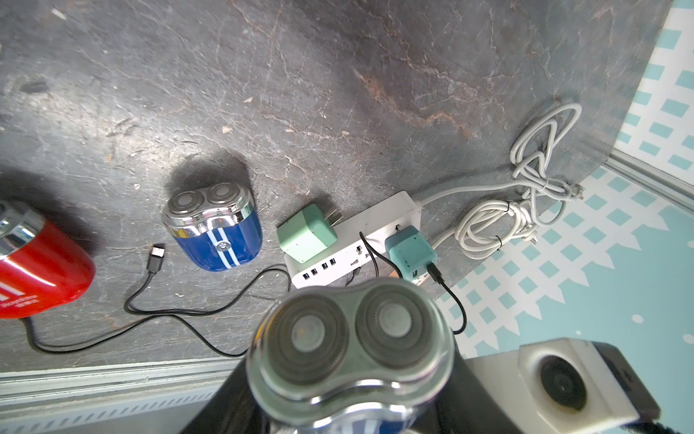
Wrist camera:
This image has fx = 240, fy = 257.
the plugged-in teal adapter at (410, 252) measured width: 4.1 cm
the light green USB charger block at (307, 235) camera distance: 22.0 cm
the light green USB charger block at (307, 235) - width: 4.7 cm
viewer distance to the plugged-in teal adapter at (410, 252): 25.9 cm
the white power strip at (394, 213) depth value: 26.9 cm
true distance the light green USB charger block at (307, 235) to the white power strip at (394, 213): 10.2 cm
